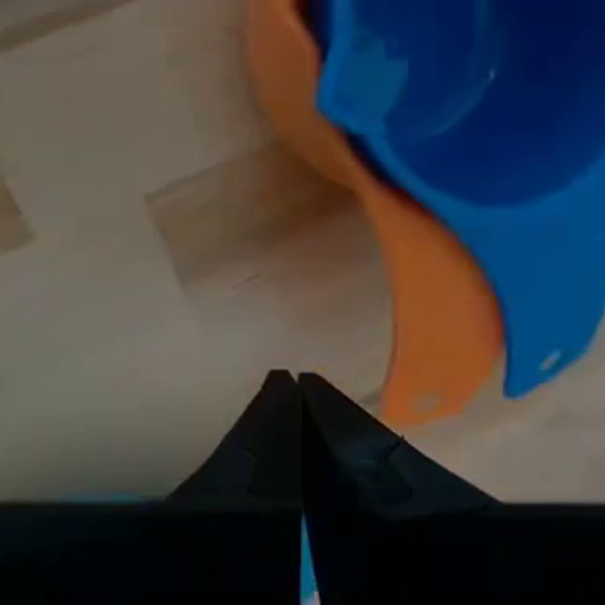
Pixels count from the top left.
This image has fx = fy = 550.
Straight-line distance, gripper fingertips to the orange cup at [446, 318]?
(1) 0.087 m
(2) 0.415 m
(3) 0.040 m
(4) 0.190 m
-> 3
